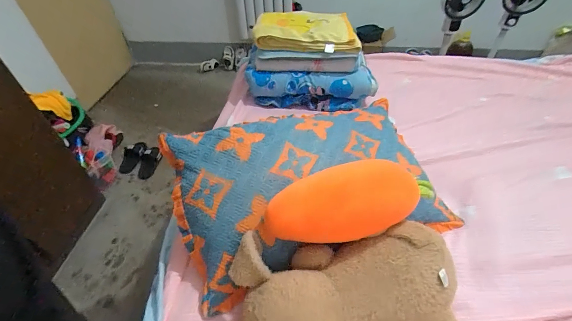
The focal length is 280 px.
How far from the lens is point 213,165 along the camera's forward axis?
2.147 ft

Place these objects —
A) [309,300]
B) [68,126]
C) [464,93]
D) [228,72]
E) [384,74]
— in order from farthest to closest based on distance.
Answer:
[228,72], [68,126], [384,74], [464,93], [309,300]

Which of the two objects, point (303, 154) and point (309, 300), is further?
point (303, 154)

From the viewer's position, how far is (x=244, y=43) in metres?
2.265

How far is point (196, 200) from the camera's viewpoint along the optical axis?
2.067ft

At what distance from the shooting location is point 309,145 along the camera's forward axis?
0.695 meters

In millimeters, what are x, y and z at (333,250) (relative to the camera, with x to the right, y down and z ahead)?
(95, 183, 574)

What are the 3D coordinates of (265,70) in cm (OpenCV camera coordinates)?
(-8.1, -35.4, 111.5)

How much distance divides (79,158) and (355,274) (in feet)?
5.330

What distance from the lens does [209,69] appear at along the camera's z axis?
266.7cm

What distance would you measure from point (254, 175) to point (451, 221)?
551mm

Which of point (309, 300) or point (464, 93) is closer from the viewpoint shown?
point (309, 300)

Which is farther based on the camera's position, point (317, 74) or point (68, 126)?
point (68, 126)

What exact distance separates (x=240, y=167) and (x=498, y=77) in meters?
1.366

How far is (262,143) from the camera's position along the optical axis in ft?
2.209

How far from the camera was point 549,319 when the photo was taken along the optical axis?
1.940ft

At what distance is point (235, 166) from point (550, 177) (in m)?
1.018

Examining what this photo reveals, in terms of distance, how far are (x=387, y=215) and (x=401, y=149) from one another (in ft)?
1.183

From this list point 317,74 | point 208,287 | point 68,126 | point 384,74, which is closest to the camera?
point 208,287

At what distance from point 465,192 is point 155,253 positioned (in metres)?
1.331

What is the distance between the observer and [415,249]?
53.6 cm

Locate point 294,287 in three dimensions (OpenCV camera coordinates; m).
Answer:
(0.014, 0.228, 0.504)

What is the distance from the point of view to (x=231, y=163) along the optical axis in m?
0.647
